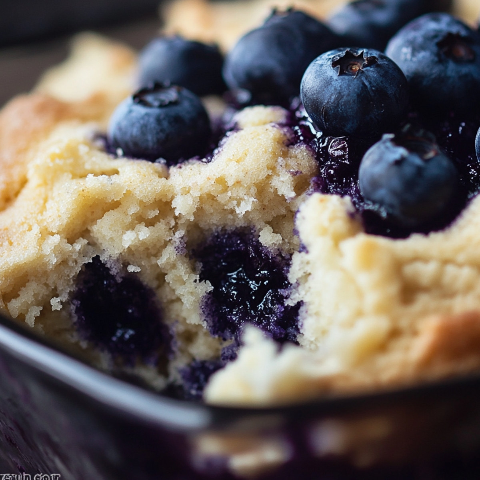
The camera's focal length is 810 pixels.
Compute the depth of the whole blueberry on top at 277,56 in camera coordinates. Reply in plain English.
Depth: 110 mm.
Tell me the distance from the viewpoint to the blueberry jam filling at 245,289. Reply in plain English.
The blueberry jam filling at 245,289 sits about 103 mm away.
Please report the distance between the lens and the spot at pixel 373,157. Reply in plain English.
Maybe 90 mm.
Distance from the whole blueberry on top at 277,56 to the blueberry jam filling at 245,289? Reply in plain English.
32 mm or so.
